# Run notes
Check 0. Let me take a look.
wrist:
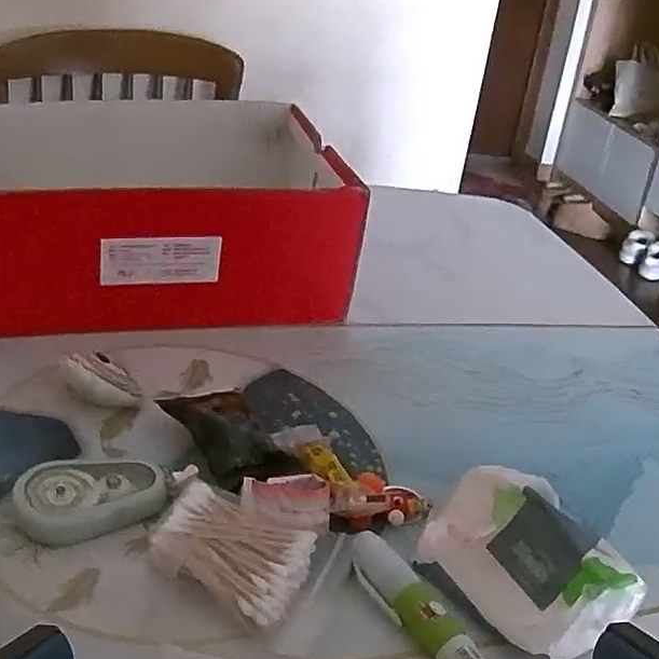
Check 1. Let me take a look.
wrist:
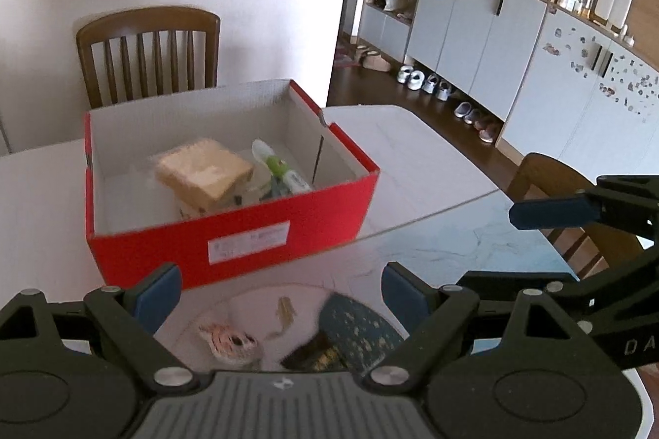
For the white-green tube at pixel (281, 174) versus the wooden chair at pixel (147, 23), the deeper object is the wooden chair.
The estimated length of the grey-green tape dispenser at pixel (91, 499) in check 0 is 8.1 cm.
